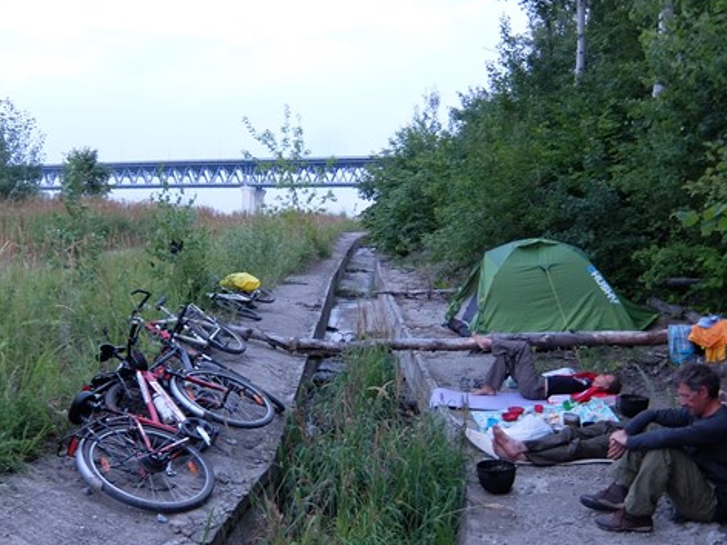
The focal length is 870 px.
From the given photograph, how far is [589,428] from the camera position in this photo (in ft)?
22.2

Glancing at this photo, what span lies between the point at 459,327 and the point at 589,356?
2.25 metres

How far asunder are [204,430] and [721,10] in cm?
494

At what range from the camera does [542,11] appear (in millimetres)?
20540

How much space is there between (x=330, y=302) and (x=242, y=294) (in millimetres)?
4916

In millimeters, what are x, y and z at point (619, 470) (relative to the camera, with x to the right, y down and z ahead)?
(1573, 1214, 5272)

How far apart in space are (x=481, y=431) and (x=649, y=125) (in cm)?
544

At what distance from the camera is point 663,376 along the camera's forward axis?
28.8ft

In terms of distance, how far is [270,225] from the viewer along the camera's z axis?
843 inches

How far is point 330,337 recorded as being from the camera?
43.9 ft

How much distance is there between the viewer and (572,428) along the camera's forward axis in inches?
265

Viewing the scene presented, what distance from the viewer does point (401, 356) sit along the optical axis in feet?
35.1

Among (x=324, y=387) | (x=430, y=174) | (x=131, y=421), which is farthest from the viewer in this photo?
(x=430, y=174)

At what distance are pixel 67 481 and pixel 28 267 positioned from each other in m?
3.98

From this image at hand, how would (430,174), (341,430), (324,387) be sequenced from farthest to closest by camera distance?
(430,174), (324,387), (341,430)

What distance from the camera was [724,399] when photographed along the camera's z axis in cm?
606

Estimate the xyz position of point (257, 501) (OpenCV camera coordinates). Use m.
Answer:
(-0.72, 1.56, 5.94)

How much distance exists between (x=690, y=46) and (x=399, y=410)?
12.6 feet

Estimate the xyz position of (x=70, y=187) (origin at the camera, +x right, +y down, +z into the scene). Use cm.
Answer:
(-406, -118, 1230)

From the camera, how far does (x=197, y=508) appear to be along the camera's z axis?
17.9ft

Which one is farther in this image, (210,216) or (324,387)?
(210,216)

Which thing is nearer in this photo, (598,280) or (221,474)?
(221,474)

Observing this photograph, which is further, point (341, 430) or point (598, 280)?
point (598, 280)
